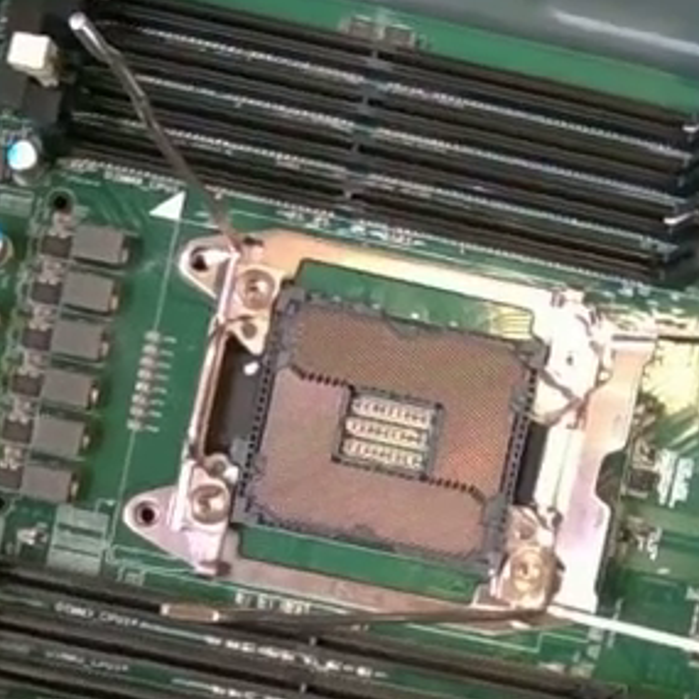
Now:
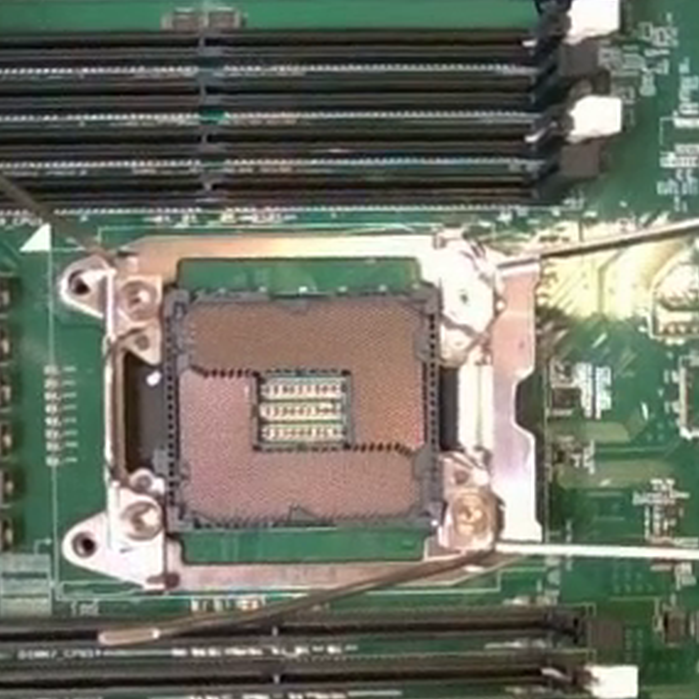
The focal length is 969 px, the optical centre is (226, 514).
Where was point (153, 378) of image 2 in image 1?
[250, 368]
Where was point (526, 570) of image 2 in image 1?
[567, 638]
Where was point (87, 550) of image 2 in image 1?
[146, 520]
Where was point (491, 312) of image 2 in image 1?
[593, 380]
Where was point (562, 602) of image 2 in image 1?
[596, 677]
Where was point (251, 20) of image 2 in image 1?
[425, 44]
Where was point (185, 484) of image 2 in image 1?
[258, 478]
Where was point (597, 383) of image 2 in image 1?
[677, 473]
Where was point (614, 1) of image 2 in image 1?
out of view
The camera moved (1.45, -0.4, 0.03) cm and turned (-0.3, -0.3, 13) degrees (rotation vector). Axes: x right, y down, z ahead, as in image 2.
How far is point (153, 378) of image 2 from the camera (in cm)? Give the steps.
Same point in image 1: (250, 368)
Lens distortion: small
With the camera's turn undone = (250, 368) rotated by (0.3, 0.3, -13) degrees = (221, 361)
Shift in x = 221 - 153 = 68 px
Pixels from centre = 221 - 226 = -5 px
Depth = (focal length * move right - pixels from centre * move ahead) / shift = (969 * 1.45 - (-5) * 0.03) / 68 = (1405.05 - (-0.15)) / 68 = 1405.2 / 68 = 20.7 cm
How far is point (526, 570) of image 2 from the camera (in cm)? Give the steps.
Same point in image 1: (567, 638)
Lens distortion: small
With the camera's turn undone = (567, 638) rotated by (0.3, 0.3, -13) degrees = (591, 553)
Shift in x = 591 - 526 = 65 px
Pixels from centre = 591 - 226 = 365 px
Depth = (focal length * move right - pixels from centre * move ahead) / shift = (969 * 1.45 - 365 * 0.03) / 65 = (1405.05 - 10.95) / 65 = 1394.1 / 65 = 21.4 cm
